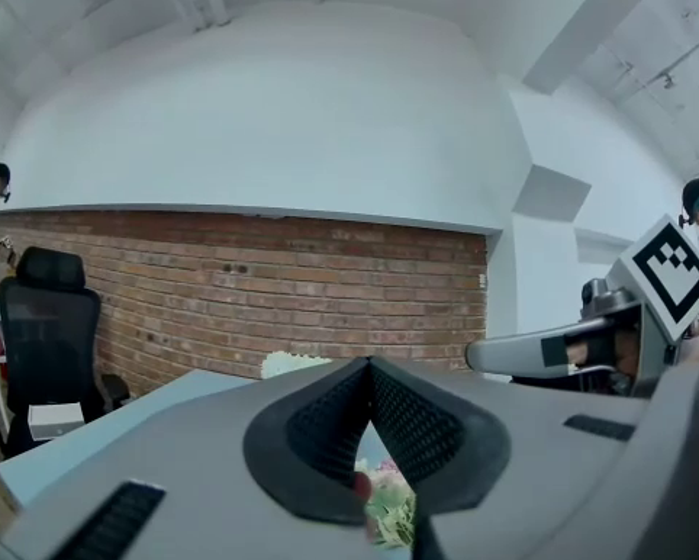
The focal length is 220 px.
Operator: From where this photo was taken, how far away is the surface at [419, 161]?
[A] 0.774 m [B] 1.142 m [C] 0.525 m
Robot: A
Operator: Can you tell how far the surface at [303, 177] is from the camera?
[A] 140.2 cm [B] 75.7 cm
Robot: B
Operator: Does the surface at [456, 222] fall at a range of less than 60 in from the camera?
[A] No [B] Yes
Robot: B
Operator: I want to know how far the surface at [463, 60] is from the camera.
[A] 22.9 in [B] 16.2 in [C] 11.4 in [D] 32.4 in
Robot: D
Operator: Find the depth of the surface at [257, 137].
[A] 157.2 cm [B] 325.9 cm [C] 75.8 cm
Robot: C
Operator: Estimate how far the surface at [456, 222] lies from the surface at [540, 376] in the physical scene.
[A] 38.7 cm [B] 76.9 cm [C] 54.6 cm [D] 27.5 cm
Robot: B
